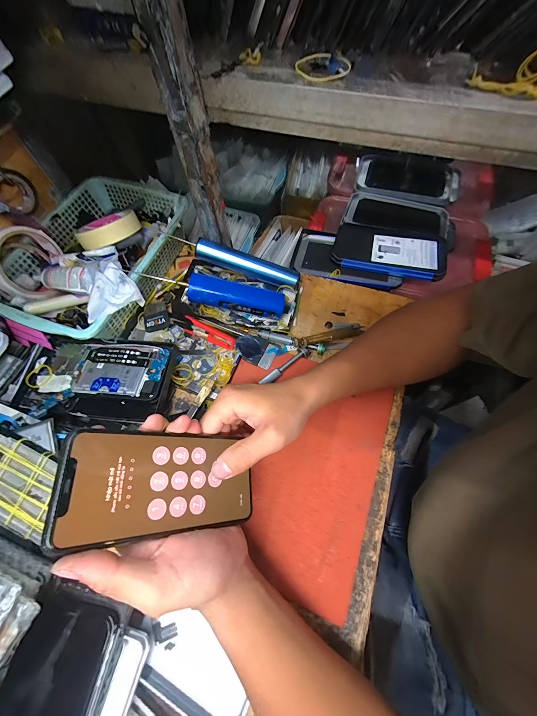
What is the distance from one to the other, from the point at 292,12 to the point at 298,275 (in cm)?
25.3

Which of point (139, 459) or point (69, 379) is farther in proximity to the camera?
point (69, 379)

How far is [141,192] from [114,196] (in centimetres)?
6.2

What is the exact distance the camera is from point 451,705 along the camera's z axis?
1.030ft

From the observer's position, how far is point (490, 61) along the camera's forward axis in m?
0.239

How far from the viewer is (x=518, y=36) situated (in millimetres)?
223

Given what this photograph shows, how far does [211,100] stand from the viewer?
0.277 m

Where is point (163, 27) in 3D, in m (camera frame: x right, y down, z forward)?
(-0.082, -0.257, 0.217)

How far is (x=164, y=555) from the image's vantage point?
0.193m

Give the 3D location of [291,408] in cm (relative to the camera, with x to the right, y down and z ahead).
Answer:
(2.1, 4.8, 26.4)

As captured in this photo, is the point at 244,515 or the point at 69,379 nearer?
the point at 244,515

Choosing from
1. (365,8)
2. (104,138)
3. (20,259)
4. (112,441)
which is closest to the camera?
(112,441)

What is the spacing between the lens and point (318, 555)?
0.948 ft

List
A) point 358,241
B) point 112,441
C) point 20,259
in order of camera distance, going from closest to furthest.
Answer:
point 112,441, point 20,259, point 358,241

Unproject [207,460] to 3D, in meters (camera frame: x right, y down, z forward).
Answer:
(-0.055, 0.092, 0.250)

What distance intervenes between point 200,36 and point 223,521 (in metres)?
0.471

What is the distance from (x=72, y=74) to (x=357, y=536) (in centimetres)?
58.4

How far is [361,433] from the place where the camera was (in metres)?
0.337

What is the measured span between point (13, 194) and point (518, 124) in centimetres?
56.2

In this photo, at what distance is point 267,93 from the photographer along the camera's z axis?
0.257 meters

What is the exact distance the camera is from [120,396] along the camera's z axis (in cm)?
32.6

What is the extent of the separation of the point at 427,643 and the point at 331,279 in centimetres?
48.6

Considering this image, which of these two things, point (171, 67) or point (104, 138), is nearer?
point (171, 67)
